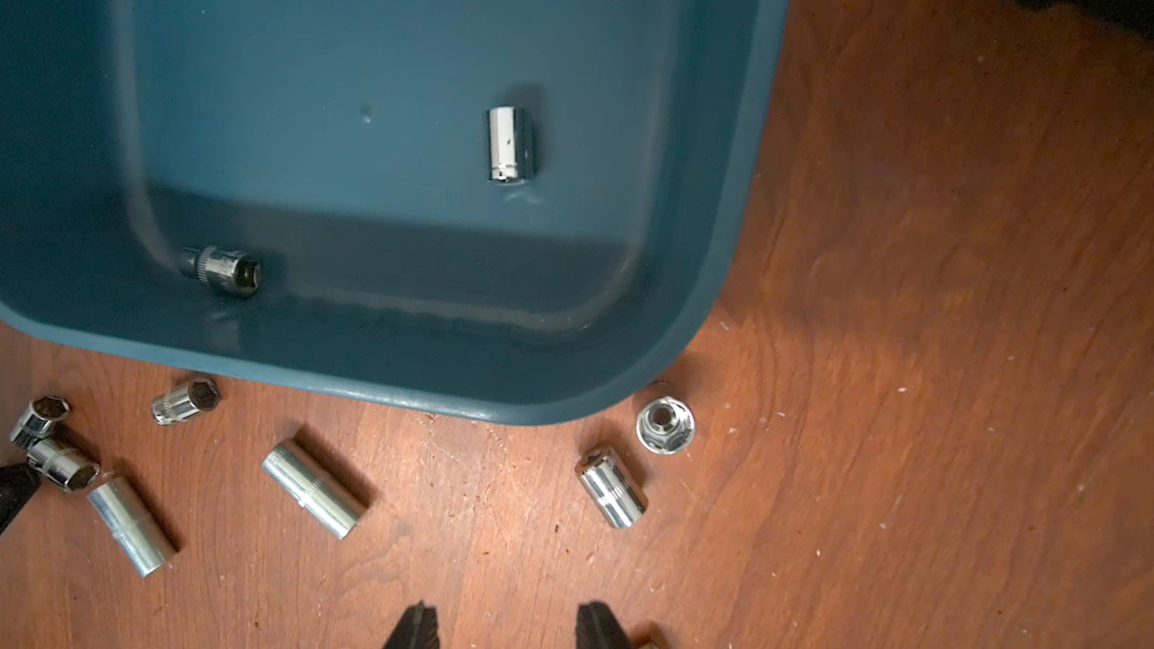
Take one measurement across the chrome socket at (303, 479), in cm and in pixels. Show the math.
Real size ≈ 4.7 cm
Edges: (272, 451), (354, 526)
Size in pixels = √((354 - 272)² + (526 - 451)²) = 111 px
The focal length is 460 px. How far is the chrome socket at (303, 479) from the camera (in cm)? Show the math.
Distance from the camera = focal length × real size / size in pixels = 460 × 4.7 / 111 = 19.5 cm
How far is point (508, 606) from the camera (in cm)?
20.8
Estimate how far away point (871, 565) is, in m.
0.173
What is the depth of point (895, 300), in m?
0.154
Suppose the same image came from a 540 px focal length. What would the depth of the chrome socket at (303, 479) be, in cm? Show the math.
Distance from the camera = focal length × real size / size in pixels = 540 × 4.7 / 111 = 22.9 cm
